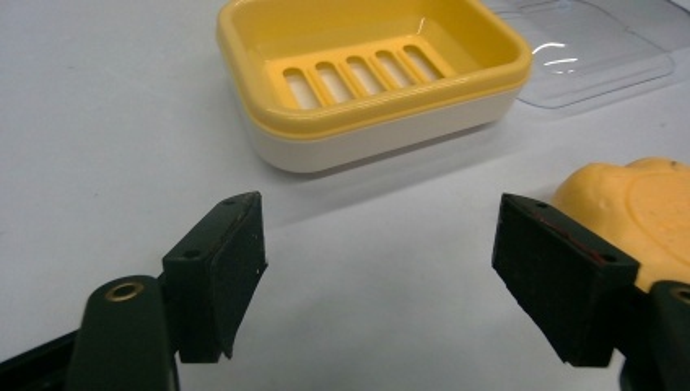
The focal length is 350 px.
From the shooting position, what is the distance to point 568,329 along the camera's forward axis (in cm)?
7.1

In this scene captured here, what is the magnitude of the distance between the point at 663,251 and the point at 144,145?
19.6 centimetres

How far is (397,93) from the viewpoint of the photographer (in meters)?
0.132

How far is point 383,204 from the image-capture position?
0.148 metres

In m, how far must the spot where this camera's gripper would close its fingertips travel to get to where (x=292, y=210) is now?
0.043

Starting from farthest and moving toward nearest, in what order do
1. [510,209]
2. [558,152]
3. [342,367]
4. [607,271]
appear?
[558,152], [342,367], [510,209], [607,271]

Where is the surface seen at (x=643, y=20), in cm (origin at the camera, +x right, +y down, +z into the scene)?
(21.7, -12.7, 25.5)

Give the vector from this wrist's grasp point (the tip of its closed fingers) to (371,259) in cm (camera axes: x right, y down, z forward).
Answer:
(0.0, 1.7, 2.0)

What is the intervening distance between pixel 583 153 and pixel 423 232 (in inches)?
3.87

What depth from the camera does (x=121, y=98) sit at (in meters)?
0.174

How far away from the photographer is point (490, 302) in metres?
0.127

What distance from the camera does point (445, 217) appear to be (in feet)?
0.480

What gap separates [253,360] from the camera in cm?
11.1

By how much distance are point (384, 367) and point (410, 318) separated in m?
0.018

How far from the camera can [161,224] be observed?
5.37 inches

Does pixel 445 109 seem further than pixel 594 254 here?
Yes

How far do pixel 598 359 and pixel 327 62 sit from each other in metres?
0.166

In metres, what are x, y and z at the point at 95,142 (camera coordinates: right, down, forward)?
(-0.112, -0.024, 0.157)

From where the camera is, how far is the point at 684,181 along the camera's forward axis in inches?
4.69

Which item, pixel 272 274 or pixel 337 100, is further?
pixel 337 100

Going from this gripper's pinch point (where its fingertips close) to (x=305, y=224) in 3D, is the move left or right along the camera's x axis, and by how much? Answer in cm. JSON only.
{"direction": "left", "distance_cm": 2.5}

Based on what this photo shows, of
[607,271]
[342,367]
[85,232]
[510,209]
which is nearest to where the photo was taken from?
[607,271]

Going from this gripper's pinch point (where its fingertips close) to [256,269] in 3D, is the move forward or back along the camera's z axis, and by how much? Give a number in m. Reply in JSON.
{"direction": "back", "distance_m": 0.023}

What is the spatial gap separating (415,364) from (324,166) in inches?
3.10

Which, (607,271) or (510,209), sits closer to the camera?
(607,271)

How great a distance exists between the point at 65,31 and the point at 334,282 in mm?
213

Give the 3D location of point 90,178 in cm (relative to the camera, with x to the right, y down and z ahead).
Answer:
(-10.6, -0.7, 14.6)
